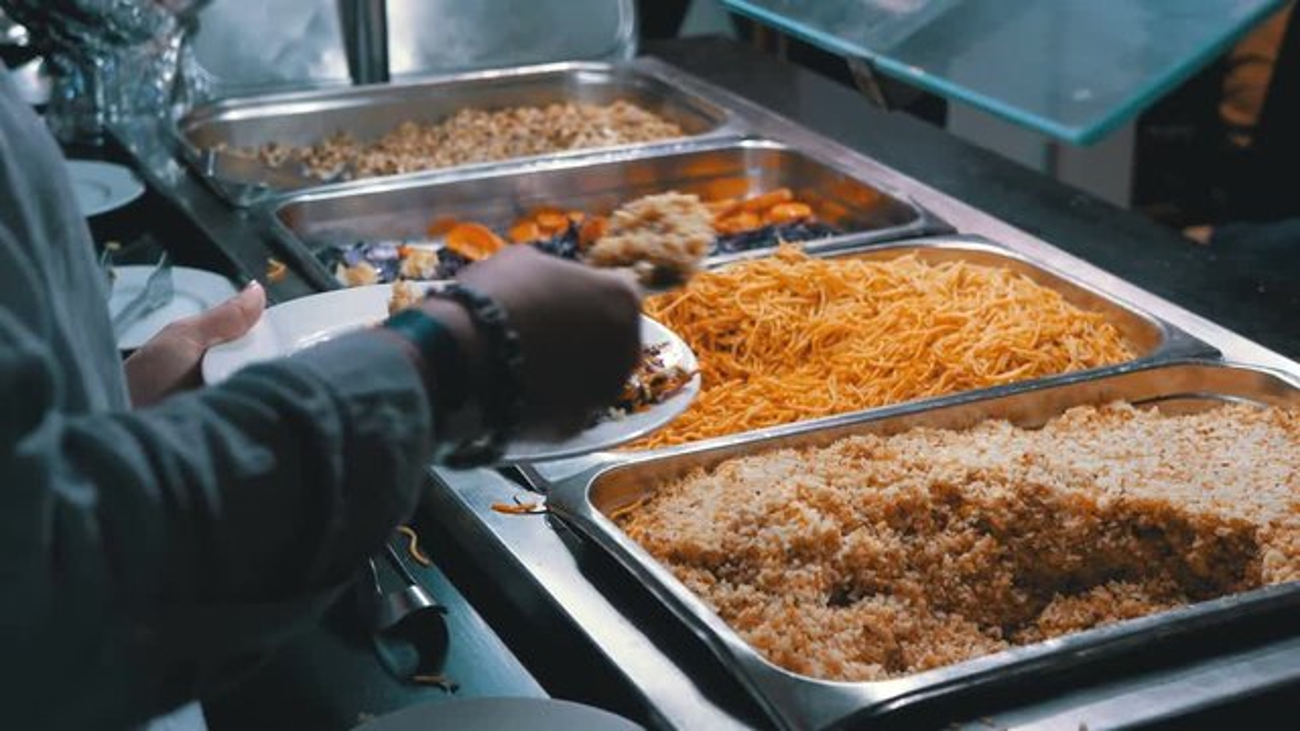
- Estimate the distance from the camera to the rectangular chafing pan at (604,195). Round it. Say it as you would aloud.
- one hundred ninety-two centimetres
- For the white ceramic plate at (374,309) and the beaded bracelet at (494,380), whose distance to the camera is larger?
- the white ceramic plate
- How far do you reckon the rectangular chafing pan at (604,195) is from the beaded bracelet at (494,380)? Round it. Say it as you would aloud.
- ninety-three centimetres
